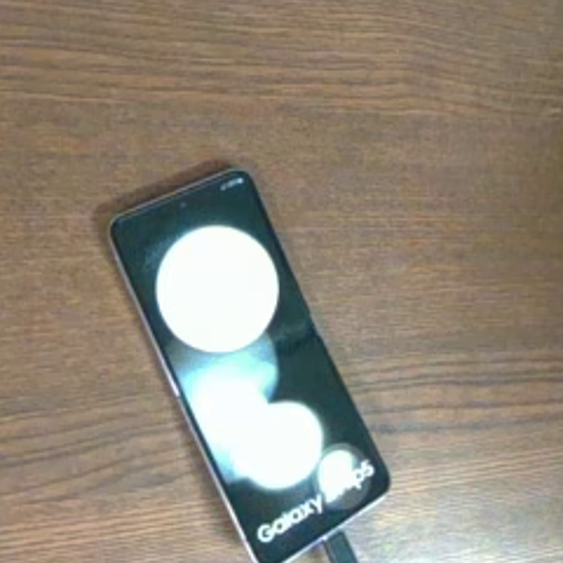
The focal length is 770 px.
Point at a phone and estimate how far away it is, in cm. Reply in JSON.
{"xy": [254, 376], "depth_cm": 34.1}
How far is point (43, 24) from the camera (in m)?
0.346
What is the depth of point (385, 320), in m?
0.380
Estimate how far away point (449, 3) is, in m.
0.435
